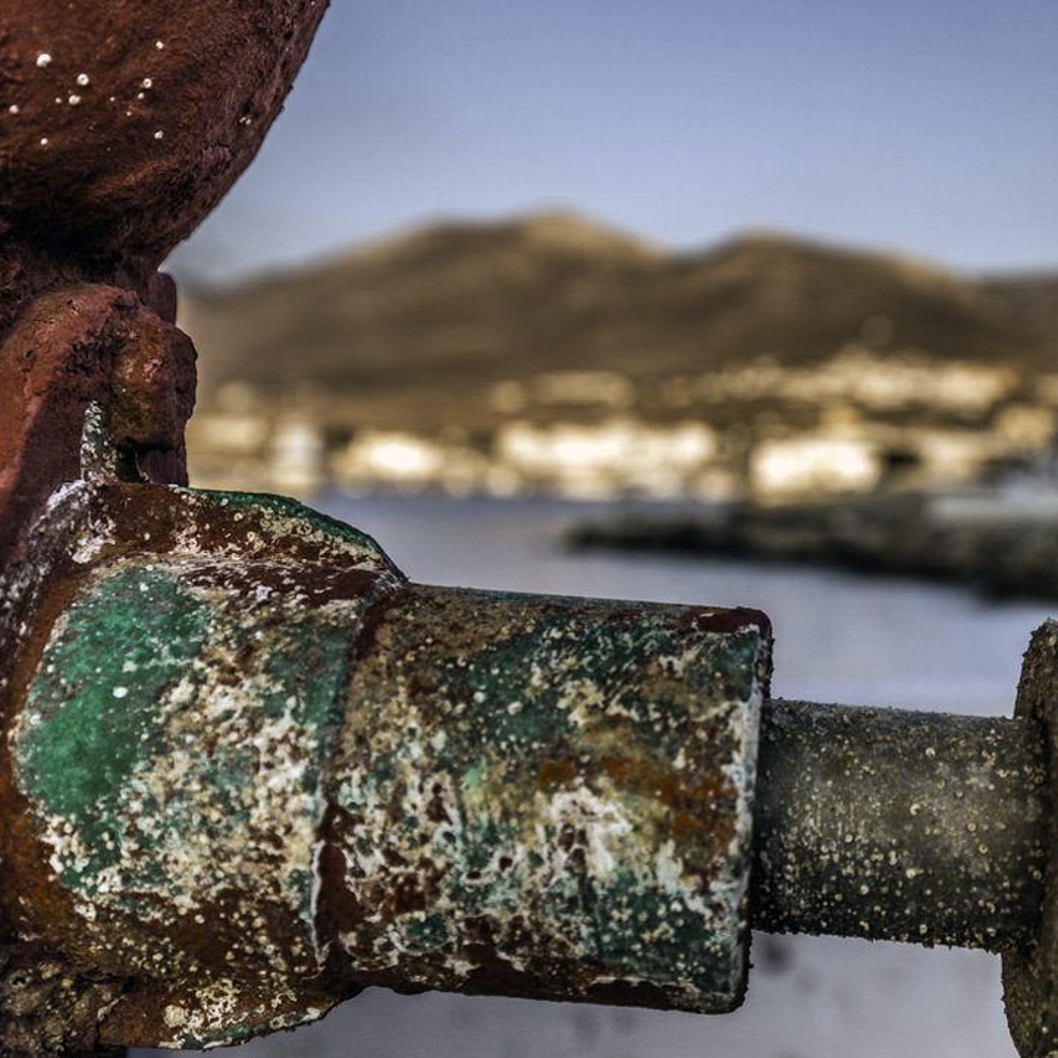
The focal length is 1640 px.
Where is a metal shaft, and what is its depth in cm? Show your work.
Position in the image: (897, 825)
Opposite edges: (756, 807), (1045, 845)
Size in pixels = √((1045 − 756)² + (845 − 807)²) = 291 px
Physical size ≈ 5.8 cm
Distance from the camera = focal length × physical size ÷ size in pixels = 1640 × 5.8 ÷ 291 = 32.7 cm
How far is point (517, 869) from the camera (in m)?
0.308
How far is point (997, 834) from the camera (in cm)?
32.3
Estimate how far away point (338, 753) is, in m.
0.308
